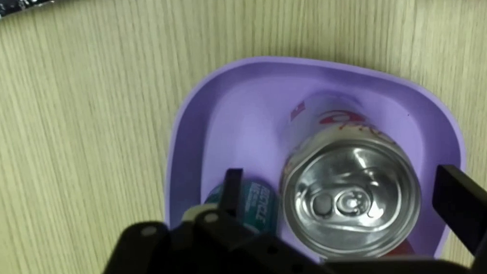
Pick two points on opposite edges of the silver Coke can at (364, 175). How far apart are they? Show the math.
Actual size ≈ 5.3 cm
Opposite edges: (281, 175), (416, 175)
Size in the image = 416 − 281 = 135 px
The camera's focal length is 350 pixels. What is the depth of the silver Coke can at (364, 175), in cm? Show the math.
Depth = focal length × actual size / size in the image = 350 × 5.3 / 135 = 13.7 cm
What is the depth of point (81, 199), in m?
0.271
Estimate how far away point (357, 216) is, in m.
0.144
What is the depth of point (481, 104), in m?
0.231
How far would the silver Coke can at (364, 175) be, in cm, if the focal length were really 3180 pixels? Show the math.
Depth = focal length × actual size / size in the image = 3180 × 5.3 / 135 = 124.8 cm
